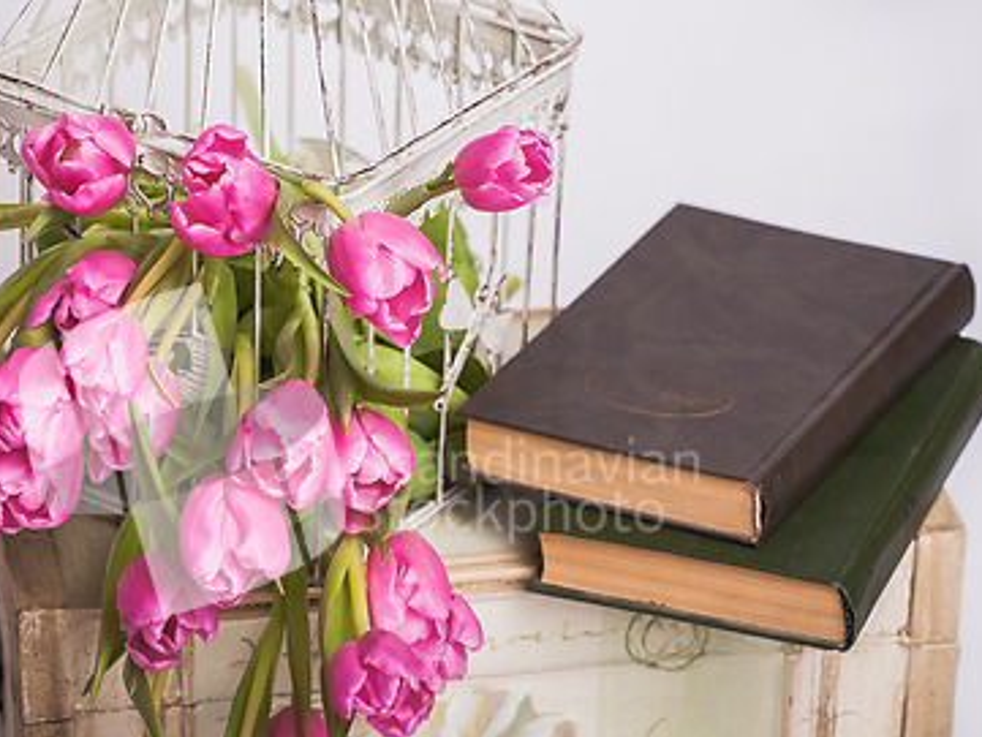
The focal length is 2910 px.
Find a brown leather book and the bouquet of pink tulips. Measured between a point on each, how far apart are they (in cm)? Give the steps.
Brown leather book: at (716, 371), depth ≈ 141.1 cm
Bouquet of pink tulips: at (202, 452), depth ≈ 125.4 cm
Offset across the image ≈ 24.4 cm
Depth offset = 141.1 - 125.4 = 15.7 cm
Straight-line distance = √(offset across the image² + depth offset²) = √(24.4² + 15.7²) = 29.0 cm
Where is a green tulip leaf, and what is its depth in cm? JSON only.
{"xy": [110, 605], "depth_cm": 124.8}
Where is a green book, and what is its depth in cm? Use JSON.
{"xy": [803, 547], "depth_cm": 132.5}
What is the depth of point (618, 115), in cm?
177.3
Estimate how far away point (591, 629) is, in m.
1.391
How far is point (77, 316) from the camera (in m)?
1.210
